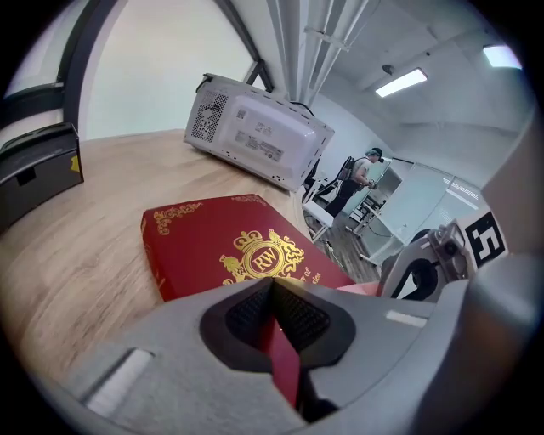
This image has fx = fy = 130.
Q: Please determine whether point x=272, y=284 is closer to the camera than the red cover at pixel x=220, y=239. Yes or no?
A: Yes.
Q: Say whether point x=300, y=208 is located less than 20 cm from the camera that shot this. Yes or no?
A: No.
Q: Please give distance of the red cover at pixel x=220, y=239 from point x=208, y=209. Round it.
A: Estimated: 4 cm.
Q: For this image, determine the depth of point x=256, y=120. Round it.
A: I'd say 30 cm.
